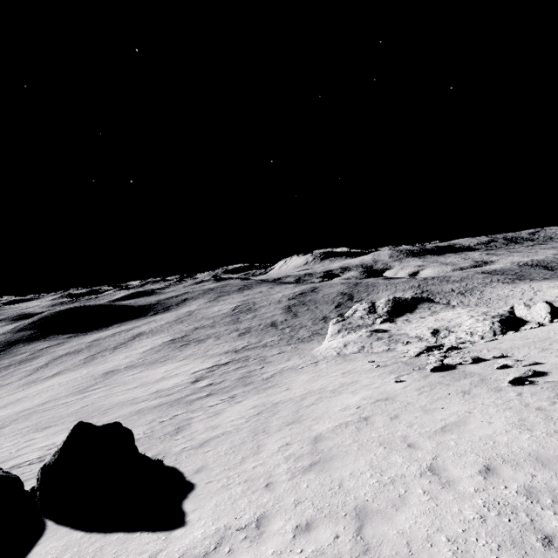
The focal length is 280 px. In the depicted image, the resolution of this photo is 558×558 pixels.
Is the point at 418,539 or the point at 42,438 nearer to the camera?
the point at 418,539

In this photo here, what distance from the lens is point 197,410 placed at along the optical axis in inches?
694

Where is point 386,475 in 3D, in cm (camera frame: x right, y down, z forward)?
(261, 476, 676)

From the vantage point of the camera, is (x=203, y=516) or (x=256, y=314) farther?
(x=256, y=314)

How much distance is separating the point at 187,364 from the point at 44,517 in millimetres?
31559

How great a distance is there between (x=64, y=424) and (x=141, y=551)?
20.1 meters

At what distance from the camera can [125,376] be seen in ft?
127

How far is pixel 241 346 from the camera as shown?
47.1m

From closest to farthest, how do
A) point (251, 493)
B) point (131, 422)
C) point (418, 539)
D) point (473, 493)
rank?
point (418, 539), point (473, 493), point (251, 493), point (131, 422)

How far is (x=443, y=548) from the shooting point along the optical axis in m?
4.43

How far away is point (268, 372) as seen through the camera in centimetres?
2609

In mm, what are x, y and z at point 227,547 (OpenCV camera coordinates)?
(-1038, 5364, 5582)

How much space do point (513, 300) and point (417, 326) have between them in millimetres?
26239

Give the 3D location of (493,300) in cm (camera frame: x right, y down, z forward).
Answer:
(3975, 397, 5181)

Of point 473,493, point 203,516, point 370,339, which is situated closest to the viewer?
point 473,493

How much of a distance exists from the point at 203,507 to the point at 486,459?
275 inches

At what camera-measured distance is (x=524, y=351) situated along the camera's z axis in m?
15.1

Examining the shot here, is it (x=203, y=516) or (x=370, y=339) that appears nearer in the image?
(x=203, y=516)

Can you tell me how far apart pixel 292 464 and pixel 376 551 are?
4.03 meters

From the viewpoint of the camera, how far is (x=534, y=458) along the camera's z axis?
6125 mm

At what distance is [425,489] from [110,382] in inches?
1592

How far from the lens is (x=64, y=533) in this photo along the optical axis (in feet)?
24.5

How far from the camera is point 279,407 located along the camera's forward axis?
48.3 ft
